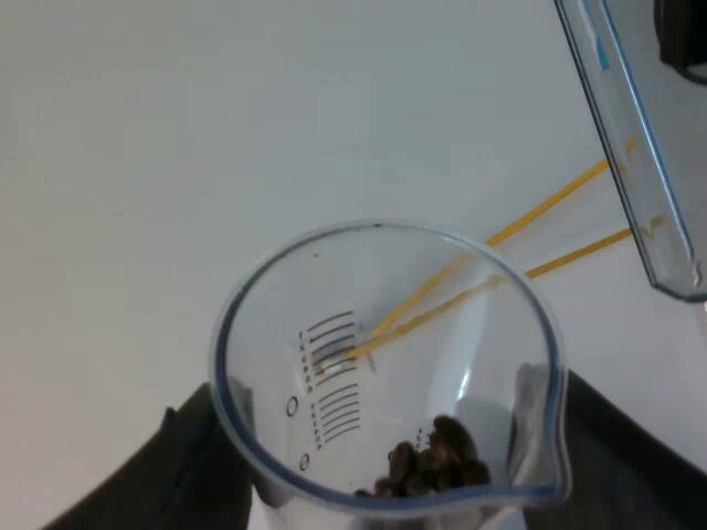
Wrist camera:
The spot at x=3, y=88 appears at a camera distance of 68cm.
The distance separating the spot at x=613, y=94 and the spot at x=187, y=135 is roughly 61cm.
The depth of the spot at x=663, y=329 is 87cm.
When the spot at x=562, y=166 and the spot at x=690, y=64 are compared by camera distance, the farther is the spot at x=562, y=166.
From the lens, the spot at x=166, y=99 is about 72cm away.
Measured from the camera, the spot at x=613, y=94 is 19cm away.
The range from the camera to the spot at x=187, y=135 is 73cm.
